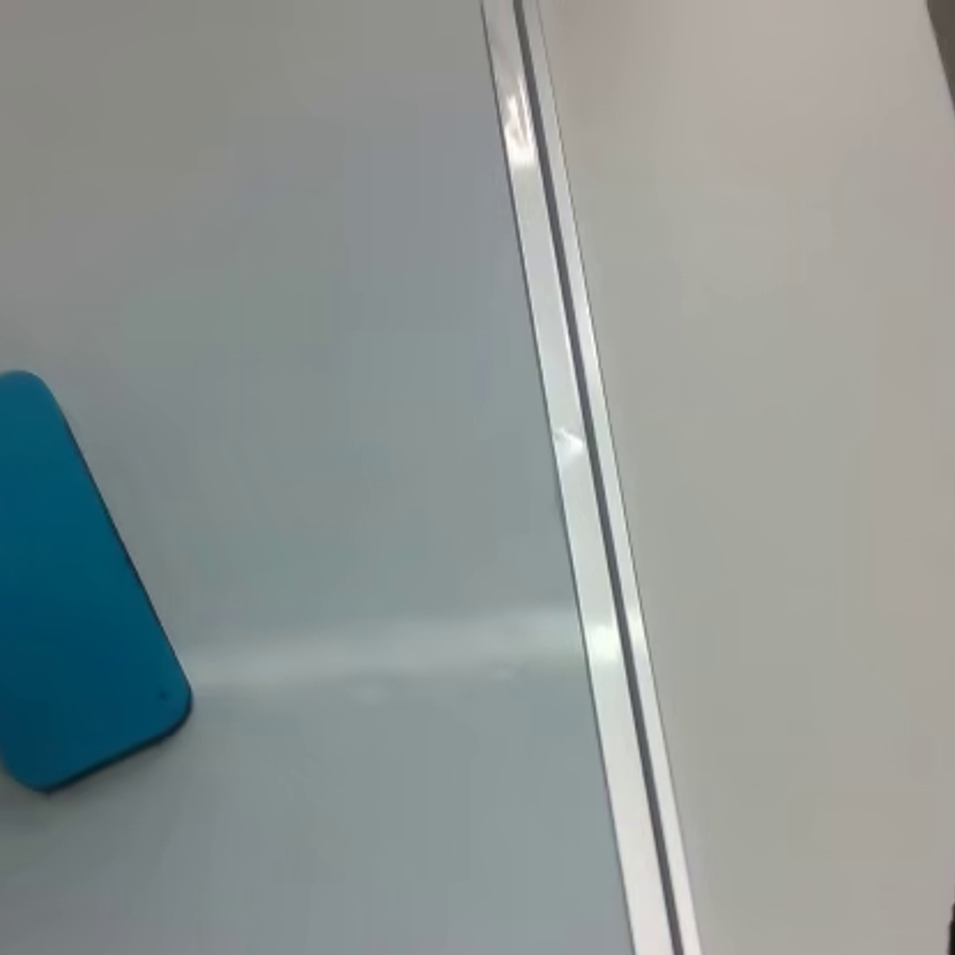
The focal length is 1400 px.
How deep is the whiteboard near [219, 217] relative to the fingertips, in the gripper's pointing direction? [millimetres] Around 338mm forward.
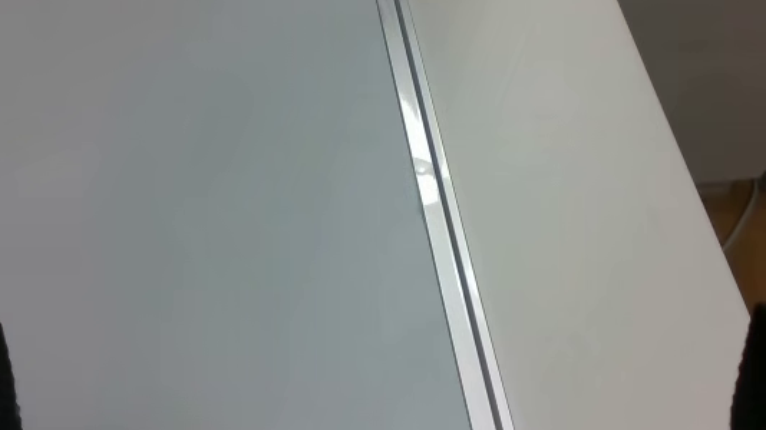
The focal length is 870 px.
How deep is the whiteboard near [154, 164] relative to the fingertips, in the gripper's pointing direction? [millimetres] Around 312mm forward.
